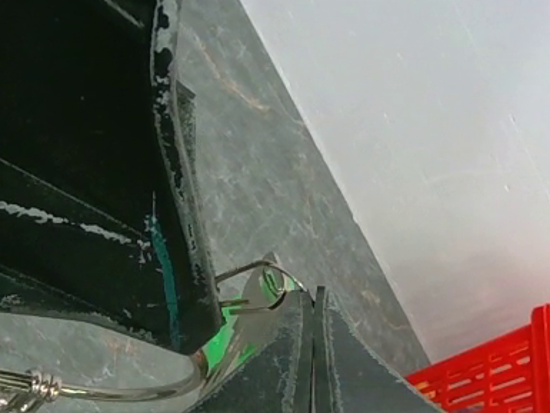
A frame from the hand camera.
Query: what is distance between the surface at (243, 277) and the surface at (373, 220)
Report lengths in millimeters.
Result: Approximately 254 mm
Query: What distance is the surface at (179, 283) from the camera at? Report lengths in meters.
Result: Approximately 0.132 m
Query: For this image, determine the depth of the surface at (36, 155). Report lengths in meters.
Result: Approximately 0.107 m
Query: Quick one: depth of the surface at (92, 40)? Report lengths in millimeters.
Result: Approximately 94 mm
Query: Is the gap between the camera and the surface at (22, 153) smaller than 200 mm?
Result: Yes
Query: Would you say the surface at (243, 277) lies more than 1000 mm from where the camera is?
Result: No
